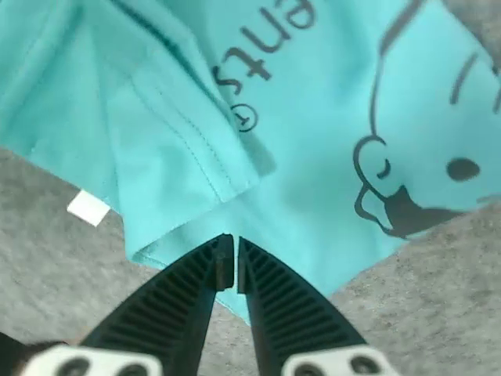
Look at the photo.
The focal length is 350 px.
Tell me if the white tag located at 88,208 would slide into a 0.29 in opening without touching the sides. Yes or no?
no
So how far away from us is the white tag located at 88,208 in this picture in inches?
approximately 7.5 in
